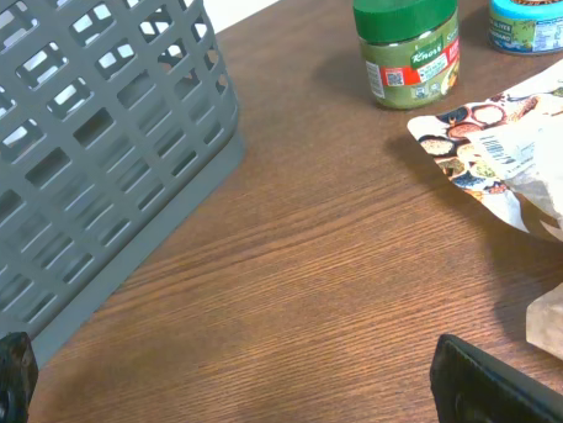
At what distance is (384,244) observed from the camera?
0.259 meters

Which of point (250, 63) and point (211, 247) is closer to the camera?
point (211, 247)

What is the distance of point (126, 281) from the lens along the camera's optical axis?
31.5 cm

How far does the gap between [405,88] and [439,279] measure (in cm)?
15.1

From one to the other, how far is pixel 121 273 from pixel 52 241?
0.066 m

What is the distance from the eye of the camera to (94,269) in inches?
11.22

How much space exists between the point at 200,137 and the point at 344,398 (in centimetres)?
20.4

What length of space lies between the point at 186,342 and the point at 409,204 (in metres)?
0.173

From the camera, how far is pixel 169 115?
0.277m

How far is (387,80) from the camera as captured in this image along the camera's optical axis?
0.310 metres

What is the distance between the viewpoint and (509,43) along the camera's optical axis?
0.322m

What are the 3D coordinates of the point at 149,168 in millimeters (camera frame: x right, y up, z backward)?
(-97, 32, -284)

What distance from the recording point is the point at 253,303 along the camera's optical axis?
263mm

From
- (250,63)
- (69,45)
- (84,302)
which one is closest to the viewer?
(69,45)

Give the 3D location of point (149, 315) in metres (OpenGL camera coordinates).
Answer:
(-0.097, -0.076, -0.286)

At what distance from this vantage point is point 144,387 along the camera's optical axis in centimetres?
25.0

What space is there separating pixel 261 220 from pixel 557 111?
20.2cm

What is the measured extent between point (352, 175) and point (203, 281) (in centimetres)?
13.5

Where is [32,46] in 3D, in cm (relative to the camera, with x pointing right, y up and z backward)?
(-13.0, 8.6, -19.3)

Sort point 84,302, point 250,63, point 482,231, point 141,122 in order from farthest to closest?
point 250,63 > point 84,302 > point 141,122 > point 482,231

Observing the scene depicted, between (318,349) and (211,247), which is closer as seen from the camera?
(318,349)

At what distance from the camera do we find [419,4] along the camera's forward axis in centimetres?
26.2

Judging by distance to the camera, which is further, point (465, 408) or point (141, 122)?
point (141, 122)
